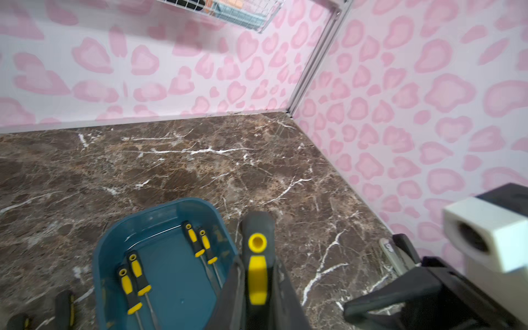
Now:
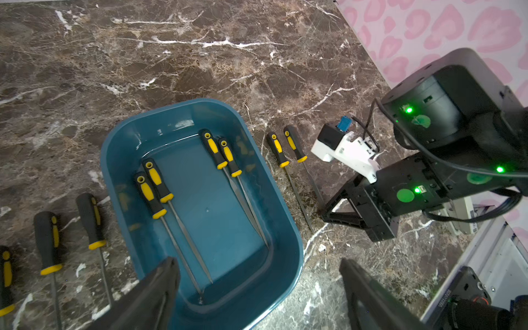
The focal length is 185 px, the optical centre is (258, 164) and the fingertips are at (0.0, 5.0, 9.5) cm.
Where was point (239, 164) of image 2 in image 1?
[215, 251]
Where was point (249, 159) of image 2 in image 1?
[224, 245]
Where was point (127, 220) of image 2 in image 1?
[105, 317]
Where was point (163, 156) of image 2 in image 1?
[146, 247]
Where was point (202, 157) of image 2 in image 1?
[182, 246]
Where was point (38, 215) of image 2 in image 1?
[13, 318]
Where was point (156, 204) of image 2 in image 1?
[133, 298]
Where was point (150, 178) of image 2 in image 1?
[131, 270]
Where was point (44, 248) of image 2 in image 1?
out of view
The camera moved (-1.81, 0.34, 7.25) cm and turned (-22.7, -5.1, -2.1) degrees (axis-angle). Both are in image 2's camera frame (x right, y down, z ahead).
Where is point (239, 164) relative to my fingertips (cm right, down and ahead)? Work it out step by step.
In image 1: (215, 251)
Lens distortion: small
Corrected for the turn = (215, 251) rotated by (22.7, 5.1, 2.1) degrees = (234, 170)
Parallax in y = 170 − 164 = 6 px, too small to triangulate
Estimated depth ≈ 29.4 cm
Right of the camera = (x − centre x) × depth / focal length = (239 − 258) × 29.4 / 185 = -3.0 cm
Down from the camera = (y − centre y) × depth / focal length = (164 − 164) × 29.4 / 185 = 0.0 cm
From the fingertips = (right, down, depth) − fingertips = (-3.0, 0.0, 29.4) − (0.0, 5.0, 9.5) = (-3.0, -5.0, 19.9) cm
Between the fingers? no
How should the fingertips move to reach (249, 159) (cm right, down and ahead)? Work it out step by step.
In image 1: (224, 245)
Lens distortion: small
Corrected for the turn = (224, 245) rotated by (22.7, 5.1, 2.1) degrees = (242, 166)
Parallax in x = 242 − 249 = -7 px, too small to triangulate
Estimated depth ≈ 26.4 cm
Right of the camera = (x − centre x) × depth / focal length = (249 − 258) × 26.4 / 185 = -1.3 cm
Down from the camera = (y − centre y) × depth / focal length = (159 − 164) × 26.4 / 185 = -0.7 cm
From the fingertips = (right, down, depth) − fingertips = (-1.3, -0.7, 26.4) − (0.0, 5.0, 9.5) = (-1.3, -5.7, 16.9) cm
Between the fingers? no
